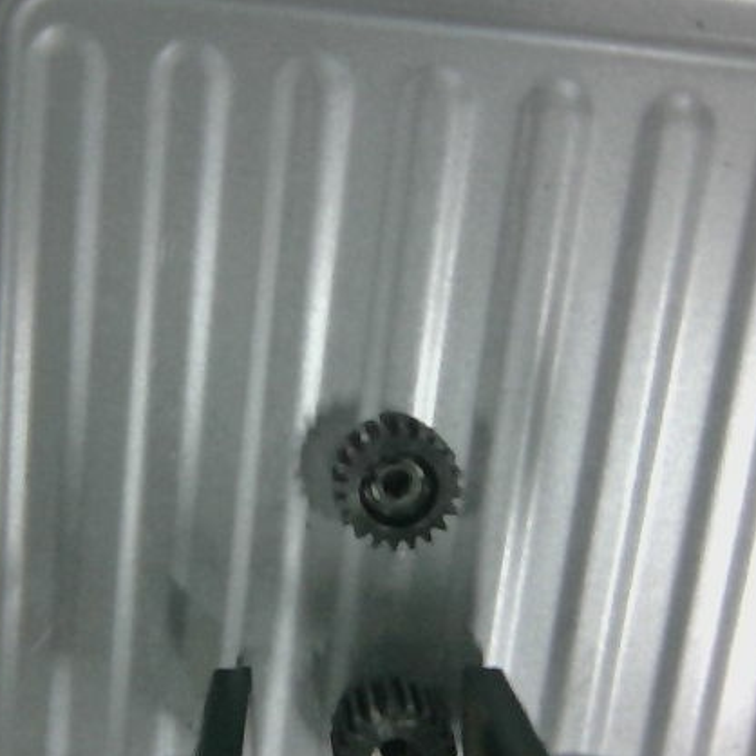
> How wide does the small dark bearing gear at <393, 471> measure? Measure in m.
Approximately 0.02 m.
